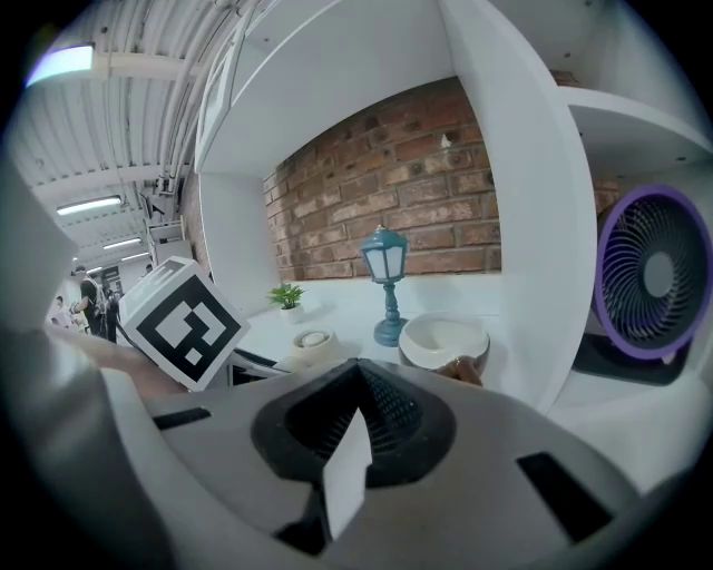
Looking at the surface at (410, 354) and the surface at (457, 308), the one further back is the surface at (457, 308).
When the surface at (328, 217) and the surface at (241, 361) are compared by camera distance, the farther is the surface at (328, 217).
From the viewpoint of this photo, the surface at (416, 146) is 34.6 centimeters away.
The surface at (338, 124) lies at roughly 42.4 centimeters from the camera.
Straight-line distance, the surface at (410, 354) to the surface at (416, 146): 46.0 centimeters.
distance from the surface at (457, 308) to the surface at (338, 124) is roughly 63.0 centimeters
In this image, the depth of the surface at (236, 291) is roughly 49.8 centimeters.
